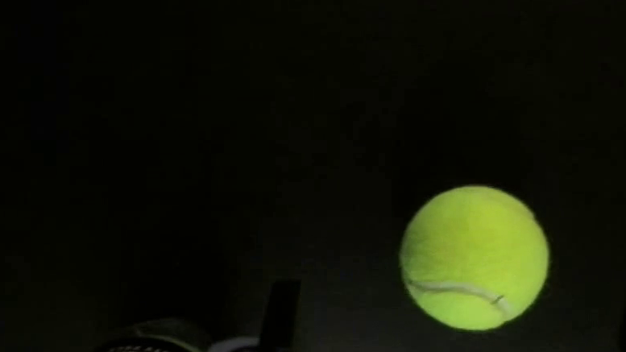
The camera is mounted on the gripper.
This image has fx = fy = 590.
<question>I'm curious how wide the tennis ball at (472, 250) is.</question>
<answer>roughly 6.5 cm</answer>
